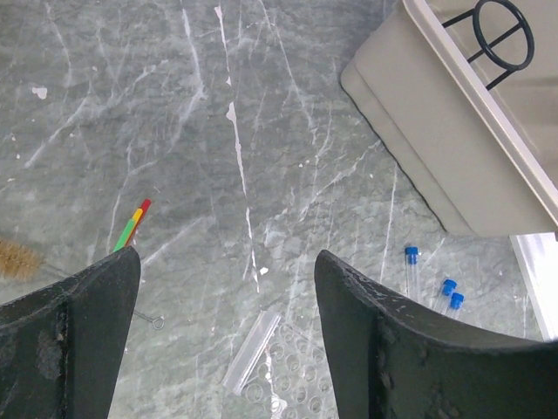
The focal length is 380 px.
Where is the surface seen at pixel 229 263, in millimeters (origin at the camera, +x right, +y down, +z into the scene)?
(-47, 51, 354)

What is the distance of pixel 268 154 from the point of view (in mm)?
398

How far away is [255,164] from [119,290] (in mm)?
280

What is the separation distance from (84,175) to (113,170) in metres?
0.025

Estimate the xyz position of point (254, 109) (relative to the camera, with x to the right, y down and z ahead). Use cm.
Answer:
(-2.7, -10.6, 40.1)

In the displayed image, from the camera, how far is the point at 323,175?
0.423 m

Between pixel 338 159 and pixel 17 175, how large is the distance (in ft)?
1.049

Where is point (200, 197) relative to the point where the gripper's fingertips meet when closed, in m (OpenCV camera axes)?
(-0.055, -0.030, 0.207)

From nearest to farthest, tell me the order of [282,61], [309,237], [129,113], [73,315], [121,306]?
[73,315], [121,306], [129,113], [309,237], [282,61]

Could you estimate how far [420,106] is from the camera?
389mm

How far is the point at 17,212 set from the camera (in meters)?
0.283

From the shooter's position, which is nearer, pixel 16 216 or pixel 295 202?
pixel 16 216

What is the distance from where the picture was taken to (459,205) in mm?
434

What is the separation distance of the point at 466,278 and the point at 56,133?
0.481m

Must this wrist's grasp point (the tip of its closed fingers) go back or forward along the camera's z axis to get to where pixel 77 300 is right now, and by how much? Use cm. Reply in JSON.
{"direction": "back", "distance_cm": 5.9}

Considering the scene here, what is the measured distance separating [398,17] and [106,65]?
27.2cm

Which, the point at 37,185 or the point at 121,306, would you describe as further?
the point at 37,185

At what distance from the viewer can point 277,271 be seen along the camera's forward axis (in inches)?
14.75

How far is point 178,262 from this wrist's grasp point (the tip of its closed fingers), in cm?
20.0

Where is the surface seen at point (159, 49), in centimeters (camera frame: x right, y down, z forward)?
(-12.0, -16.1, 36.8)

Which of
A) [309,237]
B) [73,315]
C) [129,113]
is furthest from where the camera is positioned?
[309,237]

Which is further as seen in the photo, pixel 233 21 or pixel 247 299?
pixel 233 21

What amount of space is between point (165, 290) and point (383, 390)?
0.898 ft

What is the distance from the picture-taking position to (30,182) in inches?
11.48

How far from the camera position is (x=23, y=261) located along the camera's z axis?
0.268 meters

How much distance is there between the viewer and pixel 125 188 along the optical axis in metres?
0.326

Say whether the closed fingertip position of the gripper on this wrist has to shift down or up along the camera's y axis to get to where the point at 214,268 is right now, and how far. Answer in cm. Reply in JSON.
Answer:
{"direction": "down", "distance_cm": 3.6}
